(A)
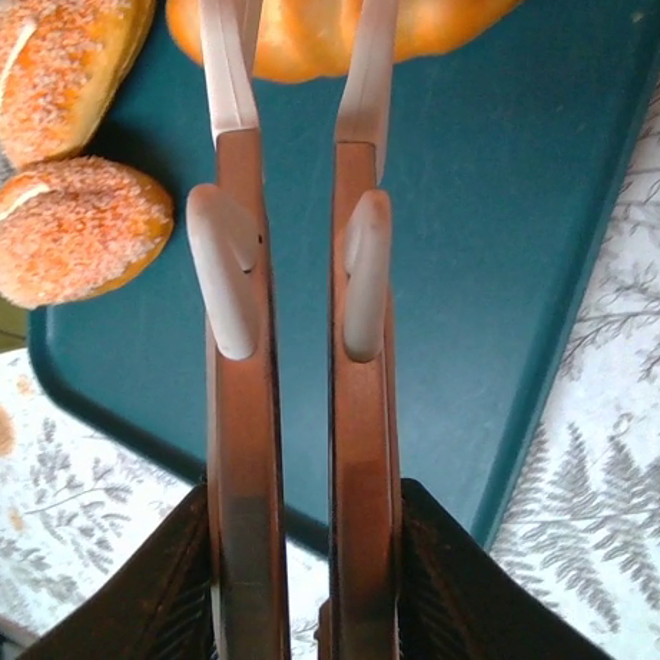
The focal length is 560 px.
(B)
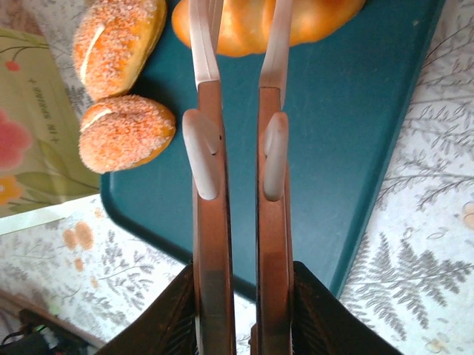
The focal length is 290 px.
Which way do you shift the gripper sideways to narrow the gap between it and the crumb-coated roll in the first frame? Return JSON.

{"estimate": "left"}

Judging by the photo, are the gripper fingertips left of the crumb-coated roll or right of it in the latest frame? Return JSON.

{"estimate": "right"}

